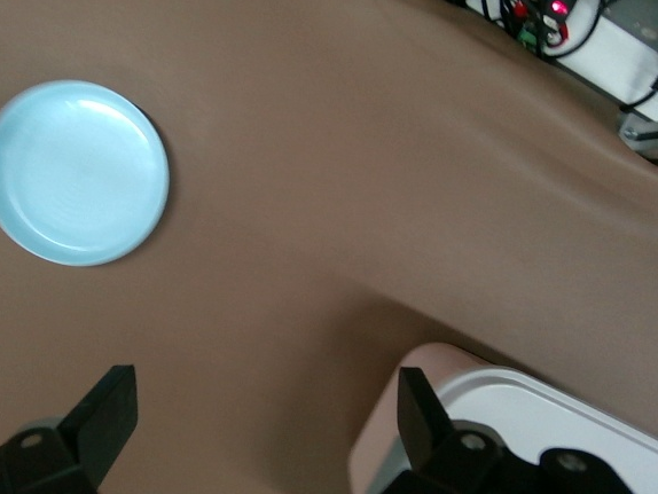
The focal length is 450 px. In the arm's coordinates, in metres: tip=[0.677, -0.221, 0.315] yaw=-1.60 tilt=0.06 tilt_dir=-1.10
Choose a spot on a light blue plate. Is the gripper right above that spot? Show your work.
Light blue plate: pixel (76, 166)
Where the gripper would land: (269, 264)
Offset right in the image ≈ -0.198 m
Offset up in the image ≈ 0.109 m
Image right, in the arm's axes = (cos(yaw), sin(yaw)) = (cos(-1.60), sin(-1.60)) = (-0.029, -1.000)
Image up, in the arm's axes = (-sin(yaw), cos(yaw)) = (1.000, -0.029)
Move = offset right * image right + offset up * image up = -0.198 * (-0.029, -1.000) + 0.109 * (1.000, -0.029) = (0.115, 0.195) m
Target = tip + move = (0.677, -0.221) + (0.115, 0.195) = (0.792, -0.026) m
Distance to move = sqrt(0.115^2 + 0.195^2) = 0.226 m
Lined up (within 0.02 m)? 0.226 >= 0.02, so no
